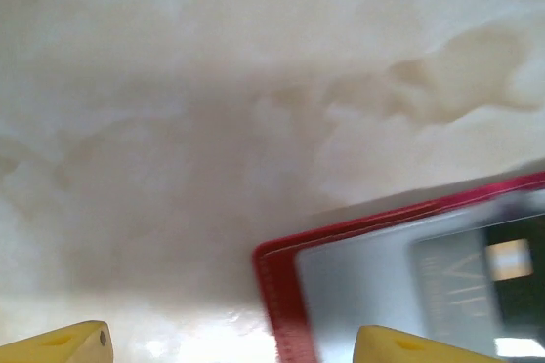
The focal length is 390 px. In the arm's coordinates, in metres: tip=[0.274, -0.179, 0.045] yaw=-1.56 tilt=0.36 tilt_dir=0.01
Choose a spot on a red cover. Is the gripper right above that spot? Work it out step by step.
Red cover: at (273, 257)
Going straight down, the gripper lands at: (233, 295)
Gap right in the picture ≈ 0.013 m
Gap up in the picture ≈ 0.013 m
Picture right, in the arm's axes = (cos(yaw), sin(yaw)) = (cos(-1.56), sin(-1.56)) = (0.011, -1.000)
Picture up, in the arm's axes = (-sin(yaw), cos(yaw)) = (1.000, 0.011)
Move = gap right * picture right + gap up * picture up = 0.013 * (0.011, -1.000) + 0.013 * (1.000, 0.011) = (0.013, -0.013) m
New position = tip + move = (0.274, -0.179) + (0.013, -0.013) = (0.287, -0.192) m
Length of the move = sqrt(0.013^2 + (-0.013)^2) = 0.018 m
Lined up (within 0.02 m)? 0.018 < 0.02, so yes
